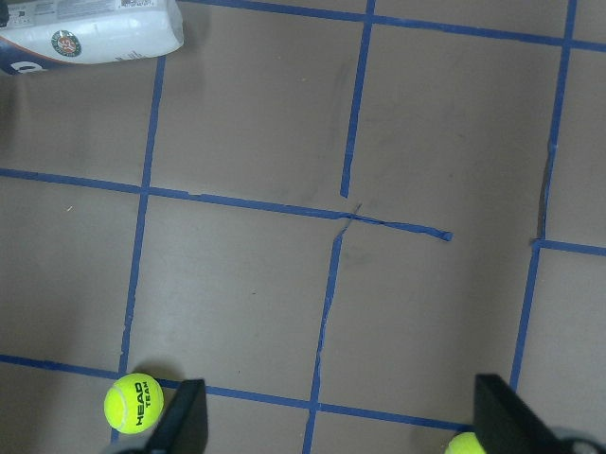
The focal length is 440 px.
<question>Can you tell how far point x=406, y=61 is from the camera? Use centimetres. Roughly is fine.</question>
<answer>52 cm from the camera.</answer>
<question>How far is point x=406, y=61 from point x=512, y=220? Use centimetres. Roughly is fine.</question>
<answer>Roughly 23 cm in a straight line.</answer>
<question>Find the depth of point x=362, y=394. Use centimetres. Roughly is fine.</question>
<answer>Looks like 54 cm.</answer>
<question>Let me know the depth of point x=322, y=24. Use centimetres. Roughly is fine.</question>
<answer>It's 53 cm away.</answer>
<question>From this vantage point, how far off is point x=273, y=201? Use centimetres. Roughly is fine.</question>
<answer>Roughly 54 cm.</answer>
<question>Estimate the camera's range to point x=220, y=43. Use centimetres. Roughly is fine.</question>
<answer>Depth: 53 cm.</answer>
